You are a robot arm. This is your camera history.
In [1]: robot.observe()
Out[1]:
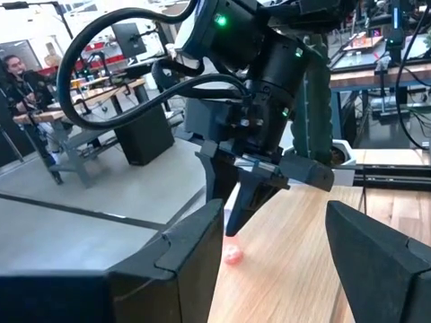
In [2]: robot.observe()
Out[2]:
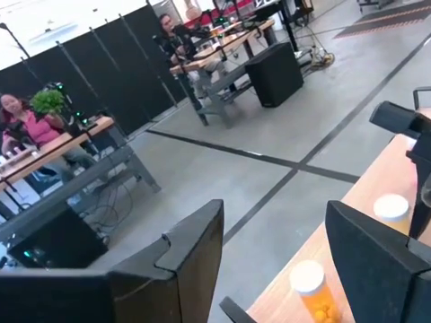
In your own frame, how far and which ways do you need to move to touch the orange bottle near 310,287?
3.0 centimeters to the right, 9.8 centimeters down and 6.8 centimeters forward to reach the orange bottle near 310,287.
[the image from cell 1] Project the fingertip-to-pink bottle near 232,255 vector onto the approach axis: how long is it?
Around 17.7 centimeters forward.
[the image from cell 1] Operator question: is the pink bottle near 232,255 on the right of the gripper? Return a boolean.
false
